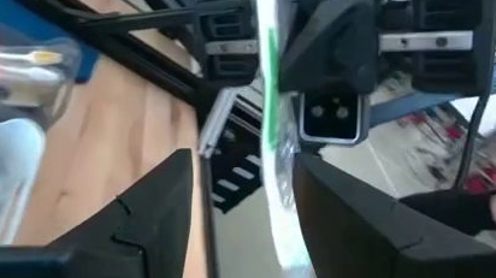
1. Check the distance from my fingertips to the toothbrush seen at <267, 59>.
8.7cm
